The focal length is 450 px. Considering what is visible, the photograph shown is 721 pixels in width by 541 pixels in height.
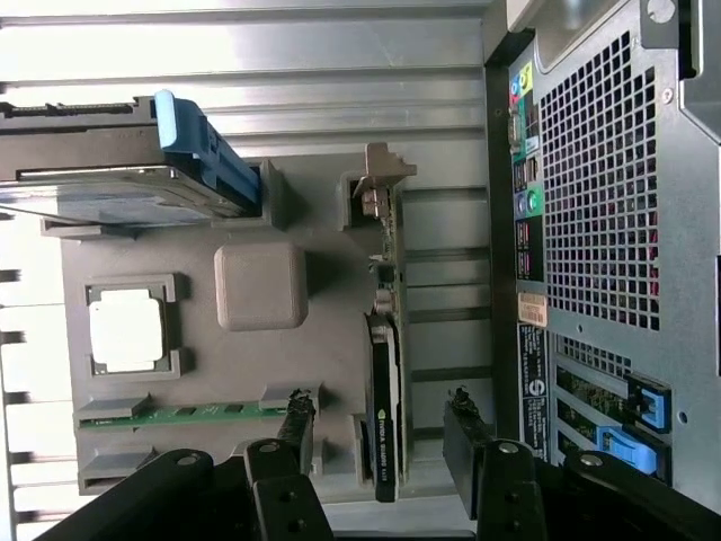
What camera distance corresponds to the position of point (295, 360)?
0.288 meters

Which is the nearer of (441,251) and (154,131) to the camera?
(154,131)

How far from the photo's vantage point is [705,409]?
0.134 metres

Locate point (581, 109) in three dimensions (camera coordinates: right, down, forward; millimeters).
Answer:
(99, -74, 196)

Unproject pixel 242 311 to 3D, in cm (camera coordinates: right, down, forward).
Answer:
(-3.8, 1.2, 14.6)

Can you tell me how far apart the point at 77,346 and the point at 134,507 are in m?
0.244

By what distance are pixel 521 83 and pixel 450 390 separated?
0.196m

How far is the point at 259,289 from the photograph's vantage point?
0.146m

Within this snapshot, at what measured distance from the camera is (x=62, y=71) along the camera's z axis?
0.282 meters

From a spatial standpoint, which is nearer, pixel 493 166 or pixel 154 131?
pixel 154 131

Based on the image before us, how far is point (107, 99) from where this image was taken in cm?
28.3

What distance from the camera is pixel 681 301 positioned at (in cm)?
14.2

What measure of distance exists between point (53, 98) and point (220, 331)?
18.5cm

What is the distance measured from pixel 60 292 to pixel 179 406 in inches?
4.25

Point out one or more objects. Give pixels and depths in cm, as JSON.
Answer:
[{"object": "grey holder tray", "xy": [202, 237], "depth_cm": 28.0}, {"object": "gpu", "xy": [385, 338], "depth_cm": 21.4}]

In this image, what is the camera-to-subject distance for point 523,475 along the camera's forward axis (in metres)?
0.090

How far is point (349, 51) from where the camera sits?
0.287m

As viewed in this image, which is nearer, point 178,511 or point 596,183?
point 178,511
